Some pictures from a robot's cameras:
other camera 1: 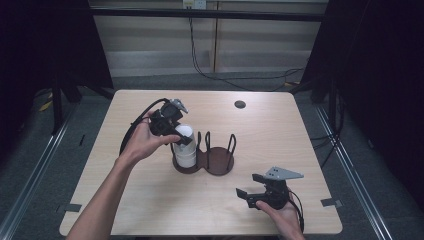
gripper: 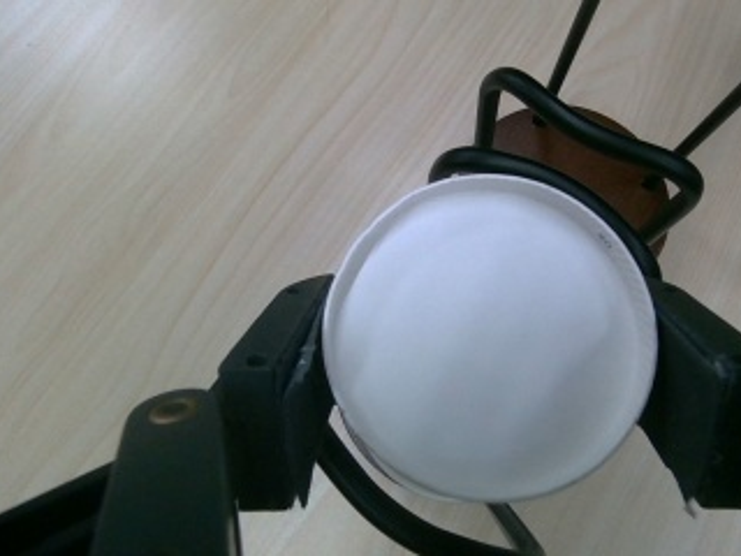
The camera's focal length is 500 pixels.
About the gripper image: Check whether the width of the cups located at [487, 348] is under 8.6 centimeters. Yes
